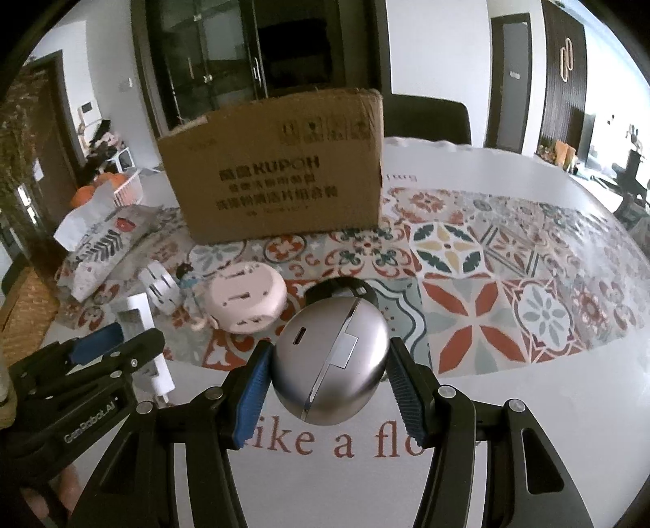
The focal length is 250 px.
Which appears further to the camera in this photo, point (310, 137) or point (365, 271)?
point (365, 271)

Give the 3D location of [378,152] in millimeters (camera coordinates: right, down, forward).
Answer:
(45, -117, 207)

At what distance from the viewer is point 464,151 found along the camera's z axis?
48.3cm

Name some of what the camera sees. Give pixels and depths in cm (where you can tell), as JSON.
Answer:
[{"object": "patterned cloth", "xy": [487, 284], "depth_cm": 21.2}, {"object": "table", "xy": [582, 413]}, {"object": "silver egg-shaped case", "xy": [331, 357], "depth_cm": 9.7}, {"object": "pink round gadget", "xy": [245, 299], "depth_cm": 18.3}, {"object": "cardboard box", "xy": [276, 171], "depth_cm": 22.1}]

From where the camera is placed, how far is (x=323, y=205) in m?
0.25

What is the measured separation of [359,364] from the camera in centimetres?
9.7

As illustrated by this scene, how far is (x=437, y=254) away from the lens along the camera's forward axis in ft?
0.81

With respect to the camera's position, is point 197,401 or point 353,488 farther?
point 353,488

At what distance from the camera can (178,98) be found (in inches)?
44.36

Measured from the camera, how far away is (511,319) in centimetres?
18.2

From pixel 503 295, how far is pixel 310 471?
0.732 ft

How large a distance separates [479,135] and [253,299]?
1.64 metres

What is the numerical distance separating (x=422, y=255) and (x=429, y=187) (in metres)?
0.17

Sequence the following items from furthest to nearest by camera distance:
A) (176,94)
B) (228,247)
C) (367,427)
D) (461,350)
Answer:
(176,94), (228,247), (461,350), (367,427)

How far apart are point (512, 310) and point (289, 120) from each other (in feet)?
0.87

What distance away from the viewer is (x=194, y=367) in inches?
7.10

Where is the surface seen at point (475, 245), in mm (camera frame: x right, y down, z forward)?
(170, -40, 252)

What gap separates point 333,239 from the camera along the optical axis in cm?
27.6
